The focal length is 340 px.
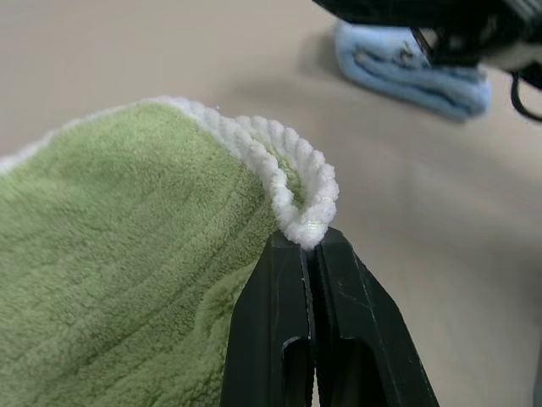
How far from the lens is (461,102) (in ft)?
1.10

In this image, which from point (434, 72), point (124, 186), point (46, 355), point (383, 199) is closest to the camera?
point (46, 355)

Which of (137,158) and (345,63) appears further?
(345,63)

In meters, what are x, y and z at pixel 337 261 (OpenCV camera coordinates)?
(0.015, 0.012, 0.073)

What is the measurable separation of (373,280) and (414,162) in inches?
9.52

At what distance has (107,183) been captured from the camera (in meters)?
0.13

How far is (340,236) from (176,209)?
0.216 ft

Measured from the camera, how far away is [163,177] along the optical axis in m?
0.13

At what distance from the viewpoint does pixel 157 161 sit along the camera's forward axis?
0.13 metres

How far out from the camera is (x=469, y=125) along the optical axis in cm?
35.7

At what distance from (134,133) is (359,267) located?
0.340 feet

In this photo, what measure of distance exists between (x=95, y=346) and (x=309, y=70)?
1.068ft

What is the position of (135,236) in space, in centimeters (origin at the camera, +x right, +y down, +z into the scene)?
(-4.8, 1.1, 11.8)

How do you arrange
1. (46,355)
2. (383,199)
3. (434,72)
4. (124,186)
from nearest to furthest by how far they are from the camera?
1. (46,355)
2. (124,186)
3. (383,199)
4. (434,72)

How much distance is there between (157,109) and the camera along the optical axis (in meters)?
0.14

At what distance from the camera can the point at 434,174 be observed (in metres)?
0.28

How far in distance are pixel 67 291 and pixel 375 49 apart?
1.086ft

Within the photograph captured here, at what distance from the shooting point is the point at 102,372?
0.301 ft

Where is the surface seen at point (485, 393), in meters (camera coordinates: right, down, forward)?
(0.110, 0.097, 0.169)

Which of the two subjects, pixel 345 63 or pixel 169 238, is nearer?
pixel 169 238

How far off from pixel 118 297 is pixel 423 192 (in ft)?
0.76

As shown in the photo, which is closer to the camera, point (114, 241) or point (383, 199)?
point (114, 241)

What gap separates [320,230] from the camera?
82 millimetres
